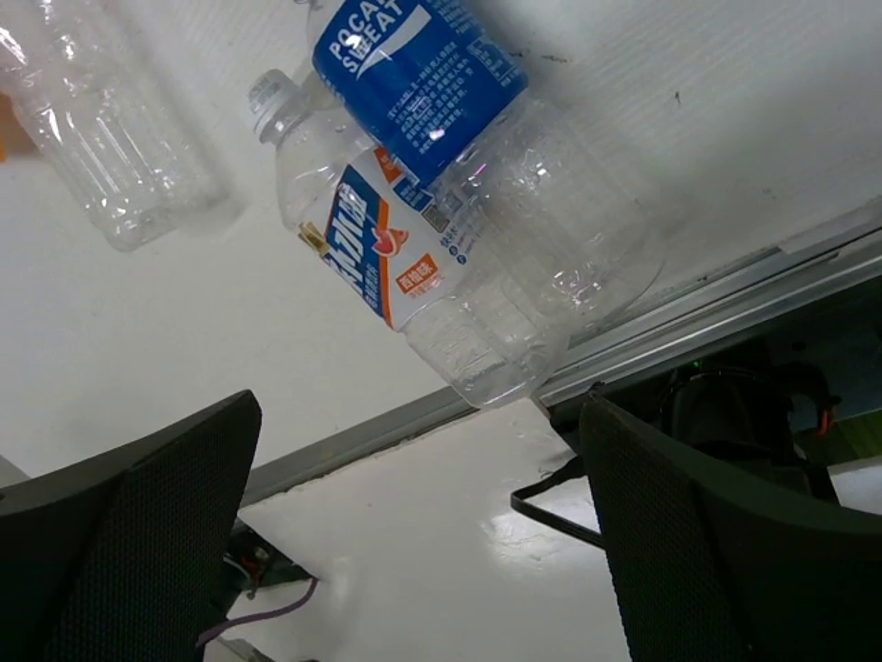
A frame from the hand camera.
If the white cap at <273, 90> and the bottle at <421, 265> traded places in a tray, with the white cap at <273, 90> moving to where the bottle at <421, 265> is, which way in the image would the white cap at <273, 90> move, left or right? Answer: Right
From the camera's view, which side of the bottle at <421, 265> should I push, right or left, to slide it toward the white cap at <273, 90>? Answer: Right
